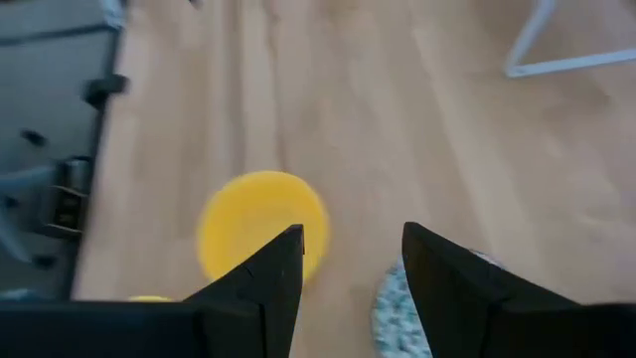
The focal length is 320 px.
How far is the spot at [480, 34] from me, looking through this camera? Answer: 42.1 cm
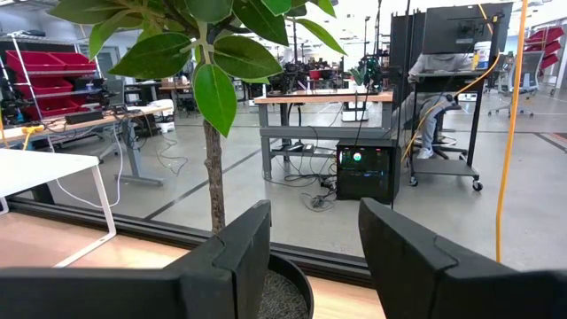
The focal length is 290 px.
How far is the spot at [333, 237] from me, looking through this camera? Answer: 190.4 cm
